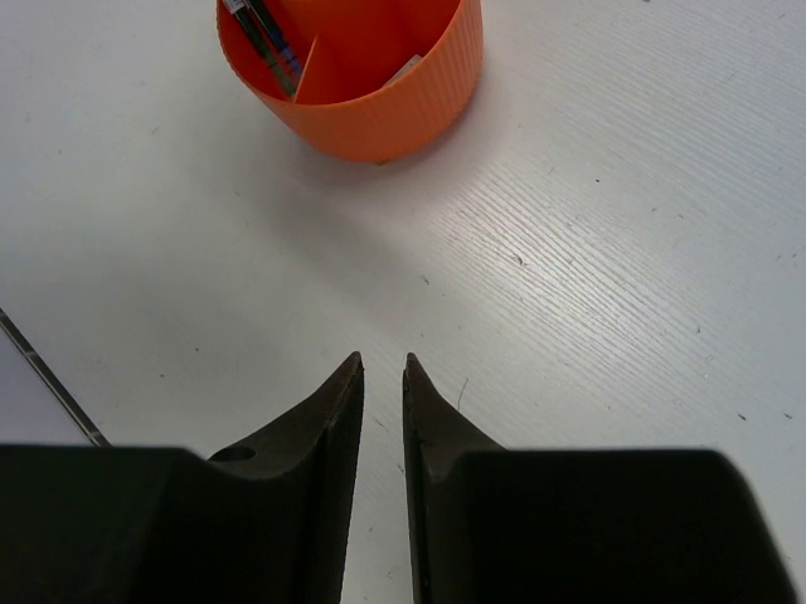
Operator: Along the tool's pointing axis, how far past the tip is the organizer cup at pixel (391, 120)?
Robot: The organizer cup at pixel (391, 120) is 0.167 m ahead.
